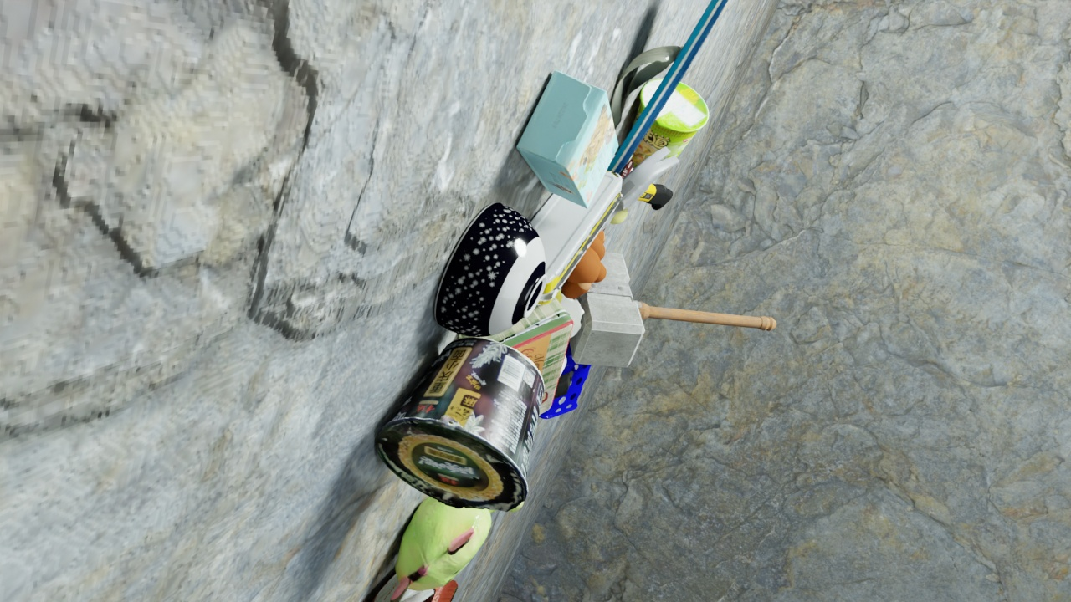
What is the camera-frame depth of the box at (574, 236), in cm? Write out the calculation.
Opposite edges: (622, 178), (539, 298)
Real span parallel to the image plane ≈ 15.5 cm
Span in pixels = √((622 - 539)² + (298 - 178)²) = 146 px
Focal length ≈ 770 px
Distance = focal length · real span / span in pixels = 770 · 15.5 / 146 = 81.7 cm
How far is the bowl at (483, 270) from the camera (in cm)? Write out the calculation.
Opposite edges: (517, 211), (460, 335)
Real span parallel to the image plane ≈ 11.9 cm
Span in pixels = √((517 - 460)² + (335 - 211)²) = 136 px
Distance = focal length · real span / span in pixels = 770 · 11.9 / 136 = 67.4 cm
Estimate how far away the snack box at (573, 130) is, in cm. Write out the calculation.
Opposite edges: (597, 87), (549, 192)
Real span parallel to the image plane ≈ 10.8 cm
Span in pixels = √((597 - 549)² + (192 - 87)²) = 115 px
Distance = focal length · real span / span in pixels = 770 · 10.8 / 115 = 72.3 cm
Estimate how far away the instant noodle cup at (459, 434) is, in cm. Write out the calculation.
Opposite edges: (462, 337), (462, 507)
Real span parallel to the image plane ≈ 15.2 cm
Span in pixels = 507 - 337 = 170 px
Distance = focal length · real span / span in pixels = 770 · 15.2 / 170 = 68.8 cm
